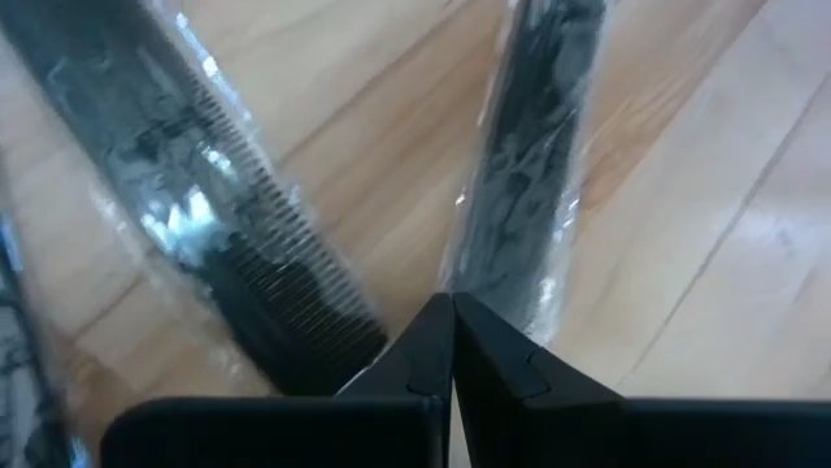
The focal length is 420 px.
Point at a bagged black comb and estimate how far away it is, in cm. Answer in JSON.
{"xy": [177, 160], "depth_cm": 10.0}
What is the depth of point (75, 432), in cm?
8.9
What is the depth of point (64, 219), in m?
0.091
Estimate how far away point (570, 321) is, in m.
0.130
